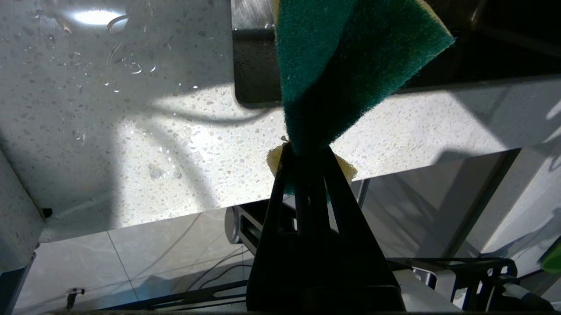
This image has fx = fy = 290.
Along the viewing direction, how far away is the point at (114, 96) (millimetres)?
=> Looks like 192 millimetres.
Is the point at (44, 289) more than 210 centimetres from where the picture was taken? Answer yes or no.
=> No.
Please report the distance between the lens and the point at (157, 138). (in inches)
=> That's 8.6 inches.
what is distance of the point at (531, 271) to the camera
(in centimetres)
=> Somewhere near 75.5 centimetres.
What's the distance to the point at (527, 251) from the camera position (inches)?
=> Estimated at 26.1 inches.
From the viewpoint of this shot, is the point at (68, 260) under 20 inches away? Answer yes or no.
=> No.
